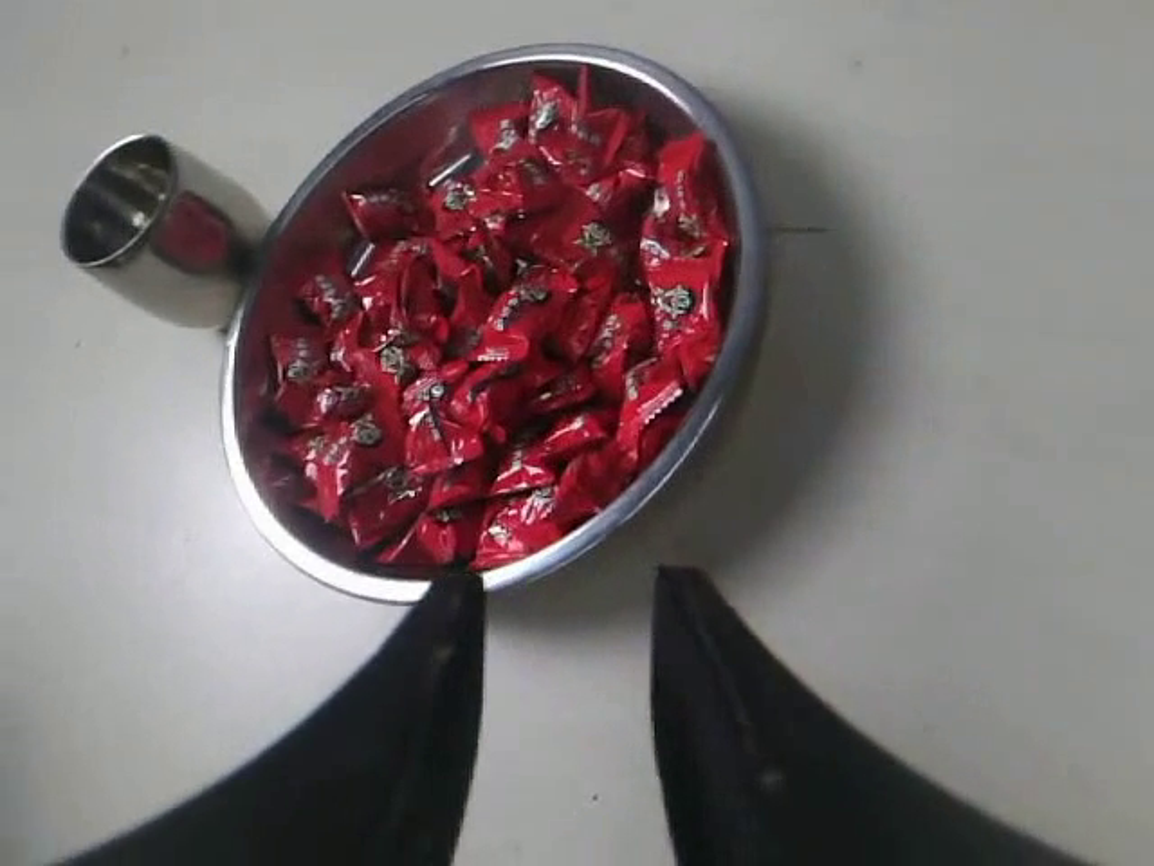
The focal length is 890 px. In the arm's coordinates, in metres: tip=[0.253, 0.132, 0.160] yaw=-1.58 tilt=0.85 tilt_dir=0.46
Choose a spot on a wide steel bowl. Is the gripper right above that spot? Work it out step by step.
Wide steel bowl: at (419, 125)
Spot straight below the gripper: (830, 701)
Offset right in the image: about -0.153 m
Offset up in the image: about 0.245 m
Image right, in the arm's axes = (cos(yaw), sin(yaw)) = (cos(-1.58), sin(-1.58)) = (-0.009, -1.000)
Image up, in the arm's axes = (-sin(yaw), cos(yaw)) = (1.000, -0.009)
Move = offset right * image right + offset up * image up = -0.153 * (-0.009, -1.000) + 0.245 * (1.000, -0.009) = (0.246, 0.151) m
Goal = tip + move = (0.253, 0.132) + (0.246, 0.151) = (0.499, 0.283) m
Distance to move = sqrt(0.246^2 + 0.151^2) = 0.289 m
Lined up (within 0.02 m)? 0.289 >= 0.02, so no
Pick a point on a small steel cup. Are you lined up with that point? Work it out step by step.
Small steel cup: at (157, 224)
Spot straight below the gripper: (830, 701)
Offset right in the image: about -0.250 m
Offset up in the image: about 0.192 m
Image right, in the arm's axes = (cos(yaw), sin(yaw)) = (cos(-1.58), sin(-1.58)) = (-0.009, -1.000)
Image up, in the arm's axes = (-sin(yaw), cos(yaw)) = (1.000, -0.009)
Move = offset right * image right + offset up * image up = -0.250 * (-0.009, -1.000) + 0.192 * (1.000, -0.009) = (0.194, 0.248) m
Goal = tip + move = (0.253, 0.132) + (0.194, 0.248) = (0.447, 0.380) m
Distance to move = sqrt(0.194^2 + 0.248^2) = 0.315 m
Lined up (within 0.02 m)? 0.315 >= 0.02, so no
